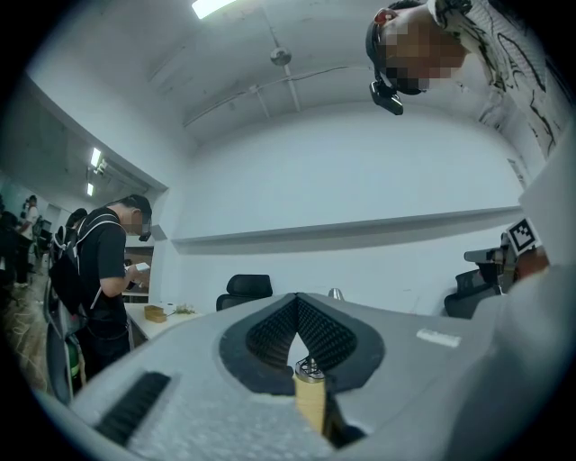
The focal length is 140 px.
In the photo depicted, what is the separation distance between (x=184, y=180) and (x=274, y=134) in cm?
138.8

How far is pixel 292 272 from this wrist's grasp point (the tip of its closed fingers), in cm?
93.4

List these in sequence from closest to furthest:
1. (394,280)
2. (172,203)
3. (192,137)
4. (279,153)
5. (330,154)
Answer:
(394,280) → (330,154) → (279,153) → (172,203) → (192,137)

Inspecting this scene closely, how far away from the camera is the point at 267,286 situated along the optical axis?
3.056ft

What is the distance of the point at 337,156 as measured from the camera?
104.8 centimetres

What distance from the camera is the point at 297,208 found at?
0.99 m

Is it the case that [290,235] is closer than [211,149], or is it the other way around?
[290,235]

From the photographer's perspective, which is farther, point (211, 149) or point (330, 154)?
point (211, 149)

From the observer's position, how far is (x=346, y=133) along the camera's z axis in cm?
110.6

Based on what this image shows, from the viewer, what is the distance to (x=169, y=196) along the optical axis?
4.435 ft

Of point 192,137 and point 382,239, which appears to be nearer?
point 382,239

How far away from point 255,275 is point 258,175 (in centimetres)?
88.5

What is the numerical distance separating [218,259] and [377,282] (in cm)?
136.7

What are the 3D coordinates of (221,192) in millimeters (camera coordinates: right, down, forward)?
(-700, -363, 1274)

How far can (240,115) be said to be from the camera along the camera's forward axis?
4.851 ft

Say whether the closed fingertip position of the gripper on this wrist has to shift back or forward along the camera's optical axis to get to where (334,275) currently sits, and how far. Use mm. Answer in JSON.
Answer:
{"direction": "forward", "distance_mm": 806}

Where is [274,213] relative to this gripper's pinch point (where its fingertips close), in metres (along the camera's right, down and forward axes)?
(-0.128, -0.161, 0.912)

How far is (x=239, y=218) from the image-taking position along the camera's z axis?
1.10m

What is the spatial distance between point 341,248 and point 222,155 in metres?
1.73

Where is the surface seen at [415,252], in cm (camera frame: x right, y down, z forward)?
(92.4, 18.4, 79.4)

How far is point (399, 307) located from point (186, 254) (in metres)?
2.09

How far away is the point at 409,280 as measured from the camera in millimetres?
752

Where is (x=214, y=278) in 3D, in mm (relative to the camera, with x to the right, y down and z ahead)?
(-728, 487, 1160)

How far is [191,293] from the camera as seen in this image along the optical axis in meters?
1.18

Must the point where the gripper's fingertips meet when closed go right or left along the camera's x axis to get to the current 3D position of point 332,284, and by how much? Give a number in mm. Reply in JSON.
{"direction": "right", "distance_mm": 288}

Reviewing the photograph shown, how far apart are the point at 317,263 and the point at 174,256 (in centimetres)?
163.8

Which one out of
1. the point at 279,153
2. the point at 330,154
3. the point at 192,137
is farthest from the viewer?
the point at 192,137
